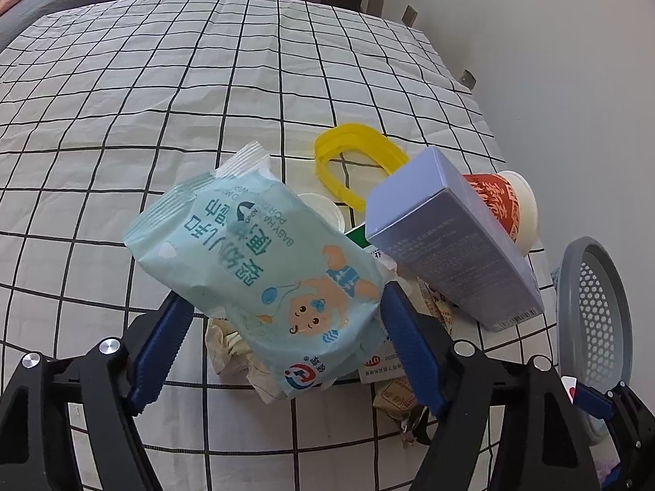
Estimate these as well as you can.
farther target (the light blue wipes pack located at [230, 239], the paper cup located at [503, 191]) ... the paper cup
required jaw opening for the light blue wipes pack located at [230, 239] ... 4.7 cm
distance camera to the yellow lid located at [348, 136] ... 22.6 cm
